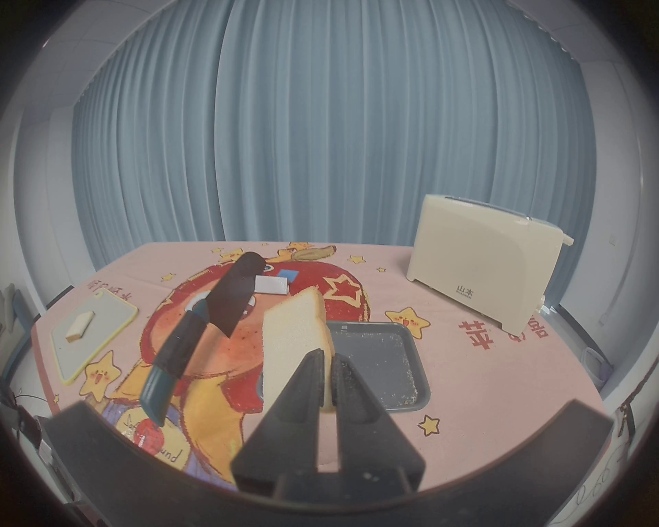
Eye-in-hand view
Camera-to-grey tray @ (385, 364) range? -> 6.6 inches
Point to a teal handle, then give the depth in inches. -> (188, 337), 5.0 inches
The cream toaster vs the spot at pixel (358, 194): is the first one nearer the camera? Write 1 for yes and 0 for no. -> 1
